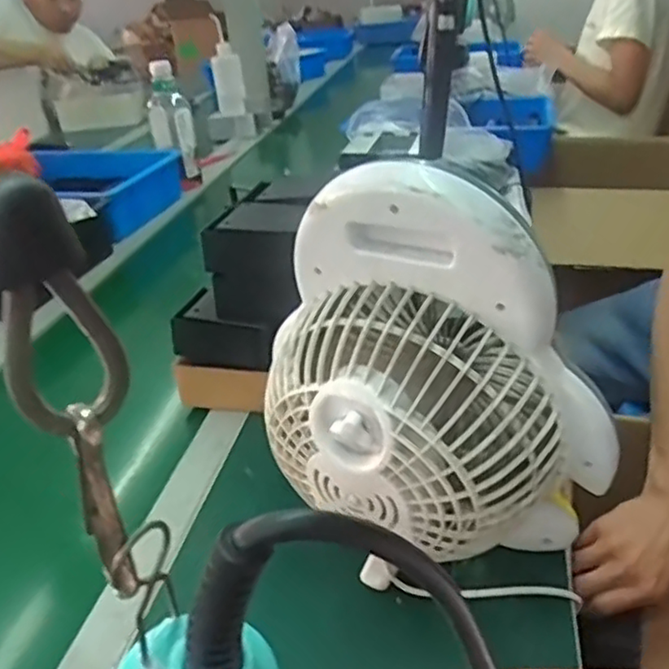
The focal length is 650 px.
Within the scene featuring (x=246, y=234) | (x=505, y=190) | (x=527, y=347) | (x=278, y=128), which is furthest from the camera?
(x=278, y=128)

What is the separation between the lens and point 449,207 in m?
0.358

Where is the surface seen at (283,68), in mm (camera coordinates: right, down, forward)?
(-153, -802, 1952)

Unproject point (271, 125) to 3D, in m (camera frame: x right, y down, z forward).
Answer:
(-0.179, -0.593, 1.838)

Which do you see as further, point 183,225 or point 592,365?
point 183,225

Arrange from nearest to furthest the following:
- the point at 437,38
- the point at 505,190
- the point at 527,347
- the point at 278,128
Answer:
the point at 527,347
the point at 437,38
the point at 505,190
the point at 278,128

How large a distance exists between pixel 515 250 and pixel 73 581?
84.9 centimetres

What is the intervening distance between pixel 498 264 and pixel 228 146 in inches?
58.20

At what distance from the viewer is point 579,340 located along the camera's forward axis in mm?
1092

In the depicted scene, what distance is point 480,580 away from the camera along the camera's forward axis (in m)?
0.463

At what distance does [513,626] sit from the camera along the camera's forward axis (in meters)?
0.445

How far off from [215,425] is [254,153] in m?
1.287

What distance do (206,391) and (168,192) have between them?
27.60 inches

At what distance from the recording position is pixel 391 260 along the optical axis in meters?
0.400

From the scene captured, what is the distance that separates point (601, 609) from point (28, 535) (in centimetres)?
71.9

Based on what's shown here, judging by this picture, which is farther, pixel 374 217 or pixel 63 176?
pixel 63 176

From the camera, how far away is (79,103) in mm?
2026

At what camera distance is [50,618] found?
2.931ft

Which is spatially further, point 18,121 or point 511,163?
point 18,121

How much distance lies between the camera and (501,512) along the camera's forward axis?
1.294ft

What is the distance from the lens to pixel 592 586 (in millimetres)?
609

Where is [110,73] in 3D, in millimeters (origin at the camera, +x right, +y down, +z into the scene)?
(-691, -804, 1994)

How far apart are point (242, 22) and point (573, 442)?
1.561m
